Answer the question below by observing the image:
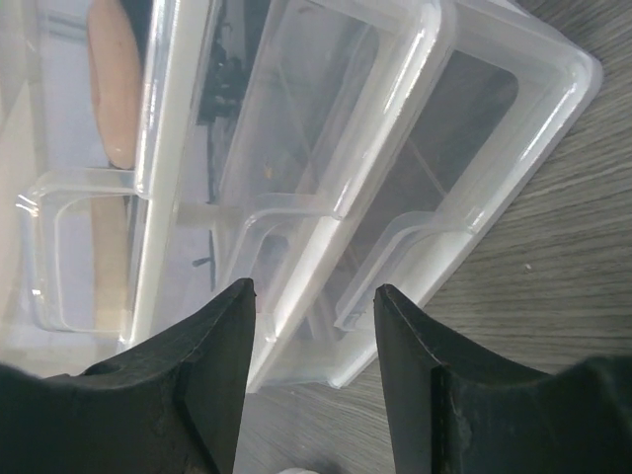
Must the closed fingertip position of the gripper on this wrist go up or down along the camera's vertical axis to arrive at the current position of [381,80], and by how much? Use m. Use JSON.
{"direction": "up", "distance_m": 0.066}

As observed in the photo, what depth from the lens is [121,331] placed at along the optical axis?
19.2 cm

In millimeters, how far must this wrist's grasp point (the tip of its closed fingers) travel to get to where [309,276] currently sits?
26

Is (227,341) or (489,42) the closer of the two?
(227,341)

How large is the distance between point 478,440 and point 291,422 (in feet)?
1.133

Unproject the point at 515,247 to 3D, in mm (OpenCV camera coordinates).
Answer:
(82, 4, 174)

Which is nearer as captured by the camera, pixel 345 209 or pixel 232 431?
pixel 232 431

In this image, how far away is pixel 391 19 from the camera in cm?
11.4

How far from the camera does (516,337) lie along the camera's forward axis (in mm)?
169

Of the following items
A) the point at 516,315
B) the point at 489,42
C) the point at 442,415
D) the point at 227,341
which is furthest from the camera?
the point at 516,315

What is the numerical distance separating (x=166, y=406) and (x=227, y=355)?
1.61 inches

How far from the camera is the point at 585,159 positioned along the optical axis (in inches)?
5.89

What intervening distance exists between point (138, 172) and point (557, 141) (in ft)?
0.484

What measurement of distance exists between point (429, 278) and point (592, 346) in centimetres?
7.8

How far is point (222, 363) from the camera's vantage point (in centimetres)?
10.0

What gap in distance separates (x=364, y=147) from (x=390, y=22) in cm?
3.8

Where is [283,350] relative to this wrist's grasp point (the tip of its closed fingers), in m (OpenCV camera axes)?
(-0.016, 0.039, 0.073)

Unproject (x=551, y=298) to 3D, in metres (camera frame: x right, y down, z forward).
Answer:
(0.088, 0.023, 0.157)

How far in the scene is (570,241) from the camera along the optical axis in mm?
152

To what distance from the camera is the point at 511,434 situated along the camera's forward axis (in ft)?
0.164

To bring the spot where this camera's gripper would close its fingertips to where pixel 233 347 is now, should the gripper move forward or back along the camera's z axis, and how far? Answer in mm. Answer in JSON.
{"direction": "back", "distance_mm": 37}

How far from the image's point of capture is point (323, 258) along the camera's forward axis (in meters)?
0.168

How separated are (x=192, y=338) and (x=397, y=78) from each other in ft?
0.298

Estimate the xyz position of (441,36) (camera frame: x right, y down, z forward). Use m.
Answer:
(0.034, -0.055, 0.116)

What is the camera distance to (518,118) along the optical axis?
16.2cm

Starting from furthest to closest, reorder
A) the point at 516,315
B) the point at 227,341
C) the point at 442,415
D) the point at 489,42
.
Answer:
the point at 516,315 → the point at 489,42 → the point at 227,341 → the point at 442,415

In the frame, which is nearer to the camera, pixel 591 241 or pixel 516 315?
pixel 591 241
